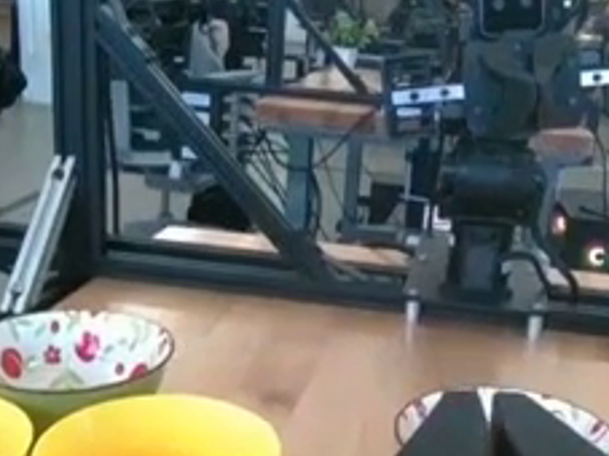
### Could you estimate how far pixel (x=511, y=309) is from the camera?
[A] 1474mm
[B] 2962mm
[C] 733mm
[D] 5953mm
[C] 733mm

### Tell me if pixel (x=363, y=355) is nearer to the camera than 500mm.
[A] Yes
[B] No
[B] No

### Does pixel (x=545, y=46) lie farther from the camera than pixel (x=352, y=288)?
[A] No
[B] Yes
[A] No

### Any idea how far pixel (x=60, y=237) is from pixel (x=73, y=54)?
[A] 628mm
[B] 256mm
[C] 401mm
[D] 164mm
[D] 164mm

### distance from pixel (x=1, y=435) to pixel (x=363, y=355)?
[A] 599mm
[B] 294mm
[B] 294mm

